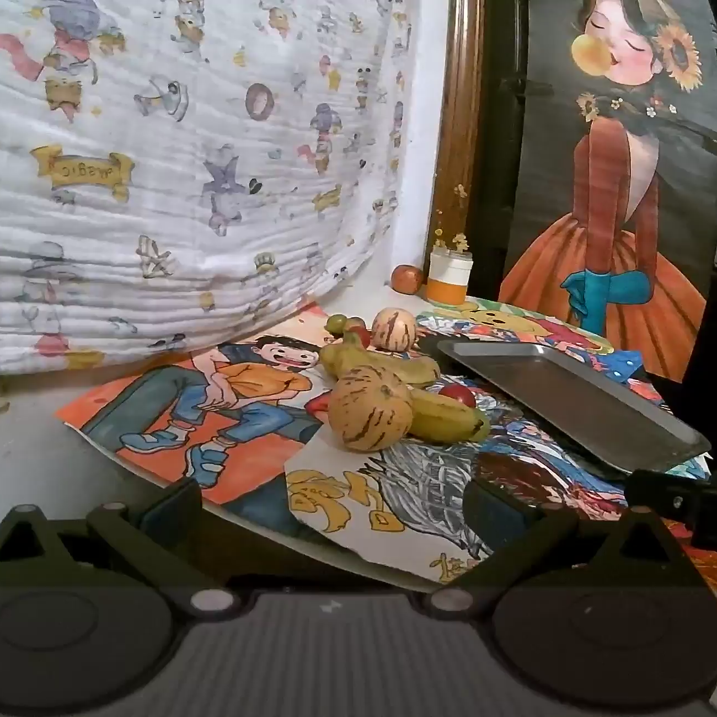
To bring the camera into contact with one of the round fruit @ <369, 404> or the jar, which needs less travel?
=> The round fruit
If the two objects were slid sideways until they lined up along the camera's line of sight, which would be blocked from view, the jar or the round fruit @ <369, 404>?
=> The jar
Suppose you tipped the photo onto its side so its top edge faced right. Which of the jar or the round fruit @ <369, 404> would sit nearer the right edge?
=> The jar
